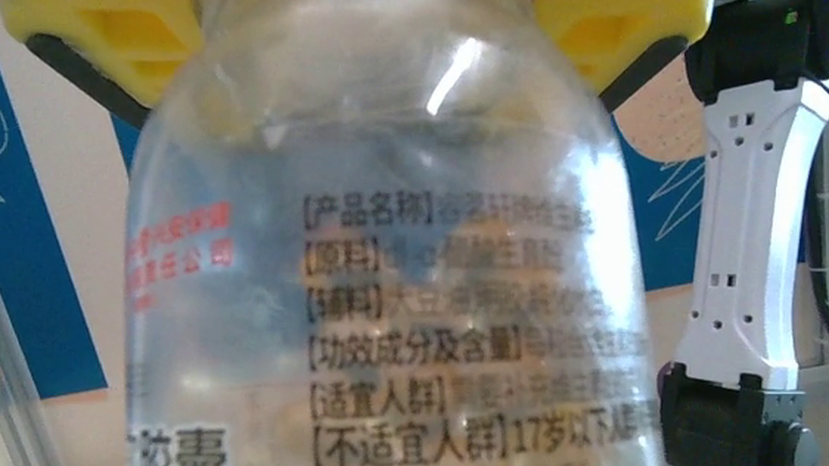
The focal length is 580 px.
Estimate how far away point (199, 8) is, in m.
0.061
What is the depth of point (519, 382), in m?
0.052
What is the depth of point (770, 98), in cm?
35.4
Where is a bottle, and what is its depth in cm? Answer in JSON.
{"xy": [410, 325], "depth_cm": 5.0}
